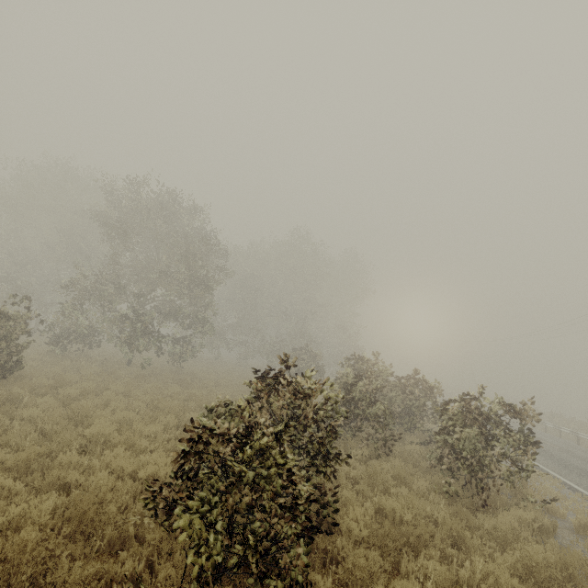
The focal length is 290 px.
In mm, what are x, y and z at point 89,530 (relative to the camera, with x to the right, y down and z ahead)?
(-2855, 3304, 4105)

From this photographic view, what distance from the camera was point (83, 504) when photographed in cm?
420

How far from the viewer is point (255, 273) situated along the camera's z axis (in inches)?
1276

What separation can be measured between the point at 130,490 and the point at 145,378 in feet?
35.8

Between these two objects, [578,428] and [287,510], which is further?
[578,428]

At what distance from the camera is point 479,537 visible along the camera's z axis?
589 centimetres

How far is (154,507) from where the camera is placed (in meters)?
3.66

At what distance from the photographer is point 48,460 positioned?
600cm

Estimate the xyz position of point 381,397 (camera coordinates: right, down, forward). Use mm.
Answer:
(3947, 4650, 13227)

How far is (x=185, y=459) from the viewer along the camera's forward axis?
10.5 ft

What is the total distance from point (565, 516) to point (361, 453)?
5.34 meters

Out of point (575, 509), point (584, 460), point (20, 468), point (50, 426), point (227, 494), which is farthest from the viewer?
point (584, 460)

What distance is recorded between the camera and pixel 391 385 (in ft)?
45.1

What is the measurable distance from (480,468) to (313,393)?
5.57 metres

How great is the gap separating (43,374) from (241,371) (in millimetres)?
15861

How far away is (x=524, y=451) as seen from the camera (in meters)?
8.00

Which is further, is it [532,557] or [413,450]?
[413,450]

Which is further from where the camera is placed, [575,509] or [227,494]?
[575,509]

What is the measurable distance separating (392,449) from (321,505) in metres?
6.13

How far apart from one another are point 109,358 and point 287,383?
55.5 ft

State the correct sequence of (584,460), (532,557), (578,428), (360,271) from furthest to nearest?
(360,271), (578,428), (584,460), (532,557)

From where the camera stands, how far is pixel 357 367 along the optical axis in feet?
48.7

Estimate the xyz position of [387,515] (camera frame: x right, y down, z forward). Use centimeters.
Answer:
(193, 460, 610)
